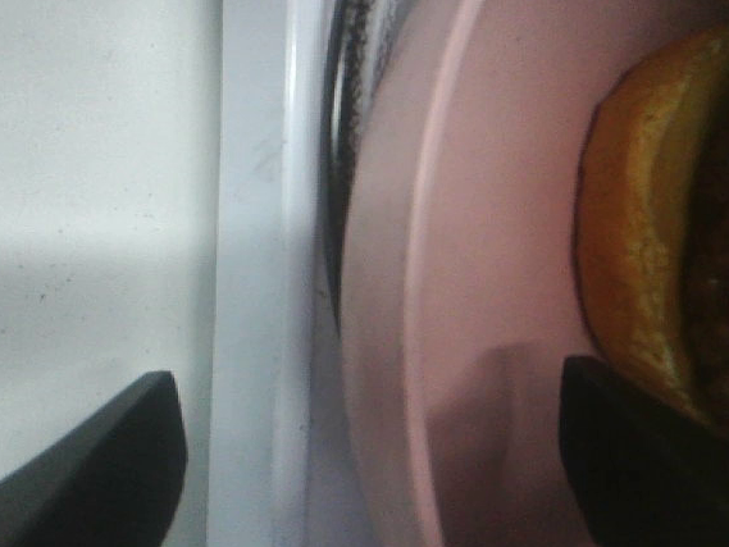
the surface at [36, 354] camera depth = 0.130 meters.
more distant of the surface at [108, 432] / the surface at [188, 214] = The surface at [188, 214].
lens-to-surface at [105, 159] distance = 0.132 meters.
